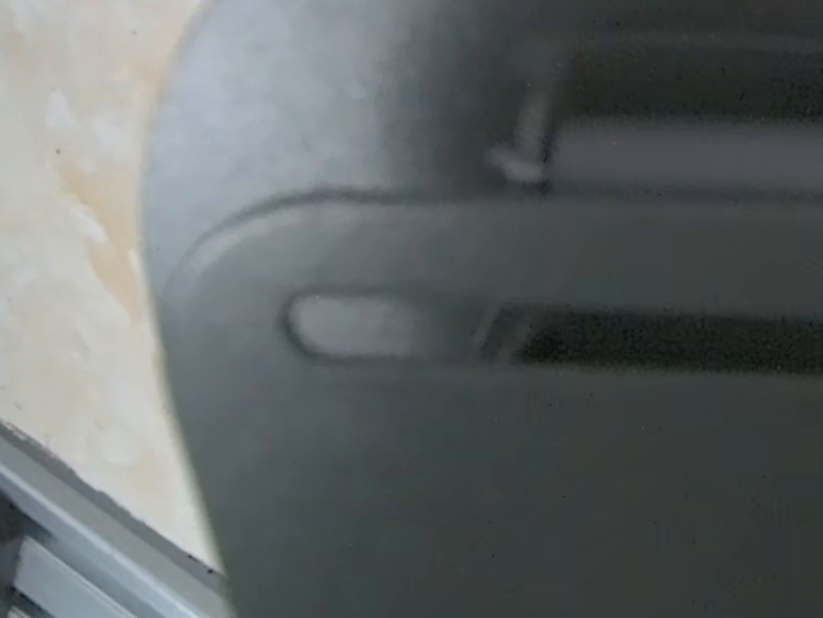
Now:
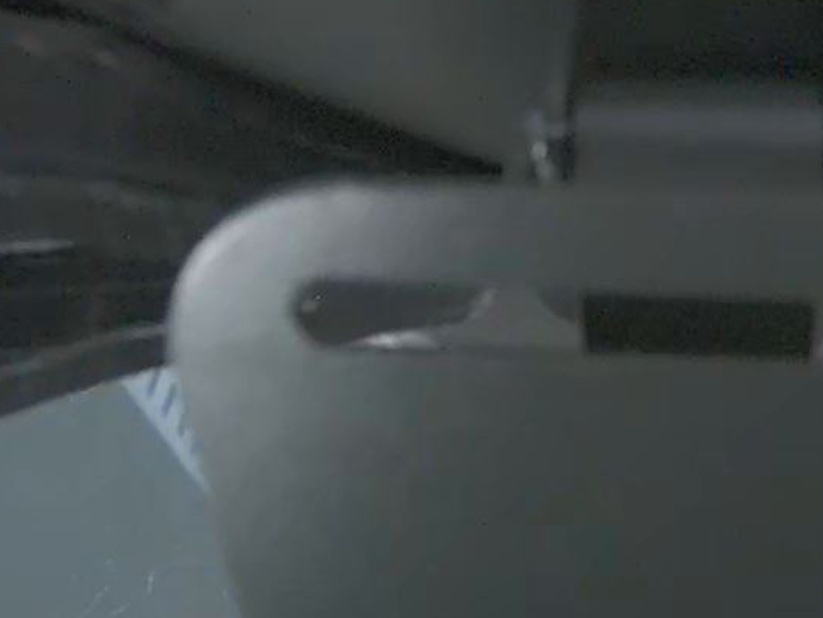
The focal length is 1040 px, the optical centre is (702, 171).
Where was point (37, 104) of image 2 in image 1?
moved
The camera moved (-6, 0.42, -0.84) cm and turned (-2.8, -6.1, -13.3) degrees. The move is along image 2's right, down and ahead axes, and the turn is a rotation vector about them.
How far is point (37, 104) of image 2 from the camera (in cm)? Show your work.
In image 1: it moved, so can't triangulate
Depth: about 6.7 cm
